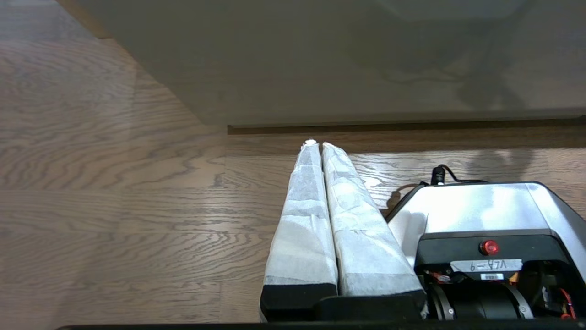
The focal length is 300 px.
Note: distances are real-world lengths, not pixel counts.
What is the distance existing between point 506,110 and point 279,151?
597mm

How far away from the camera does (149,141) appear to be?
0.912 m

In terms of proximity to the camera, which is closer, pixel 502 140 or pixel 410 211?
pixel 410 211

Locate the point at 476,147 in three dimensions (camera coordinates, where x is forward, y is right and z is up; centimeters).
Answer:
(85.4, 52.3, 6.4)

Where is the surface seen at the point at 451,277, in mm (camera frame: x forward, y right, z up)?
(563, 296, -203)

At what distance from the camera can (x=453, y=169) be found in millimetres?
845

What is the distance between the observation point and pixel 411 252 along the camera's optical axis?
1.855ft

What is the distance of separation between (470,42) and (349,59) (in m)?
0.201

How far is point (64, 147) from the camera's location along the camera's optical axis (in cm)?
92.9

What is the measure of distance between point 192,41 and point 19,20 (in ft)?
3.290

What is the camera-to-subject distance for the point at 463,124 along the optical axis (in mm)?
866

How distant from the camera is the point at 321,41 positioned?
495 mm

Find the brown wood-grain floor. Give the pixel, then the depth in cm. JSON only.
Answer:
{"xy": [115, 206], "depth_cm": 87.7}

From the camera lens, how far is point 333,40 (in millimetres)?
493

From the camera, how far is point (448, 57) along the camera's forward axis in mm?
538

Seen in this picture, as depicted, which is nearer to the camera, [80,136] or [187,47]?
[187,47]

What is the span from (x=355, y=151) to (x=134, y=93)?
0.718 metres
